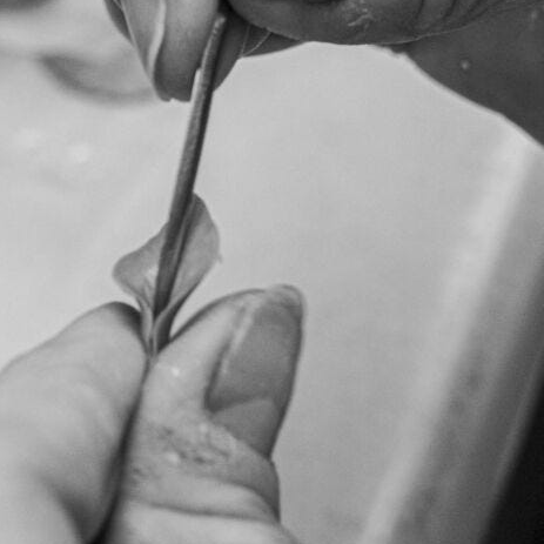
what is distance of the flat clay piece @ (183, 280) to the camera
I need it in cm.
23.2 centimetres from the camera.
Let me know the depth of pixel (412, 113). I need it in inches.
13.7 inches from the camera.
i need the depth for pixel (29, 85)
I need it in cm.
Approximately 34.3 centimetres.
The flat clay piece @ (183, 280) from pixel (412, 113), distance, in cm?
roughly 12.2 centimetres
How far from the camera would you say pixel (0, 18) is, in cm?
The camera is 35.1 centimetres from pixel (0, 18).
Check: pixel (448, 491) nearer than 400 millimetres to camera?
yes
